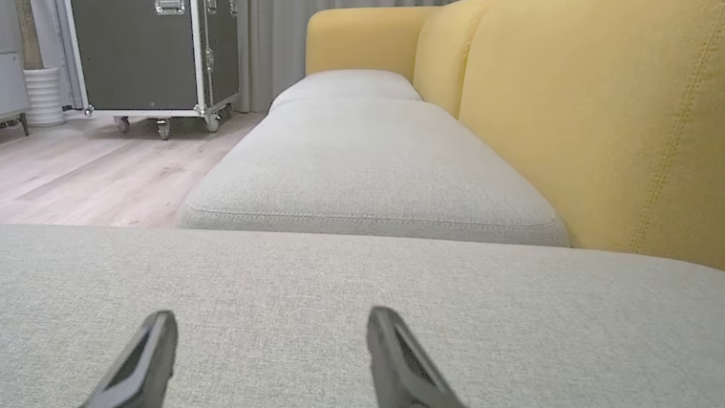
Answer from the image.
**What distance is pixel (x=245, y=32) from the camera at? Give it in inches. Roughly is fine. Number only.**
142

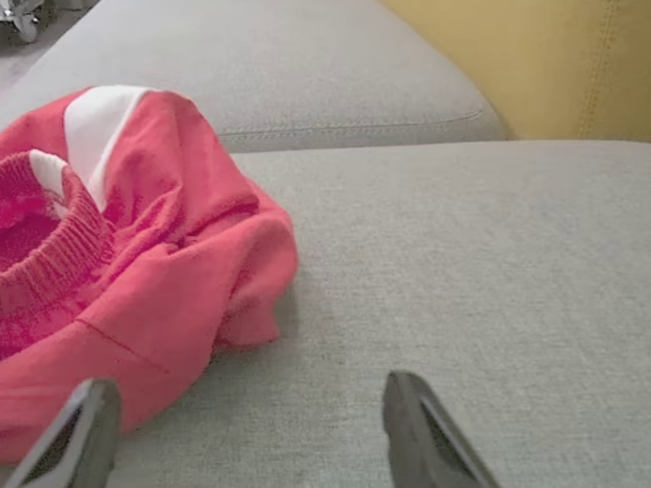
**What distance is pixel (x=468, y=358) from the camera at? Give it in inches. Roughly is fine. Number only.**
10

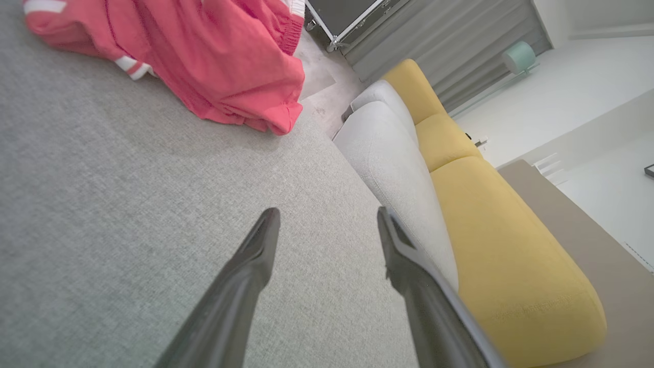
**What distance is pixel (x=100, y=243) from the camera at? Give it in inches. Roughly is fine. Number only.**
5

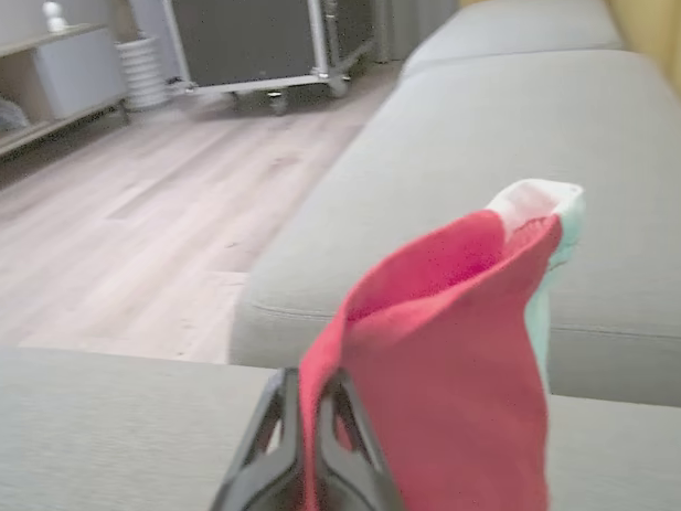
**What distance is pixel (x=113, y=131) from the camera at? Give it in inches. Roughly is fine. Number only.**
116

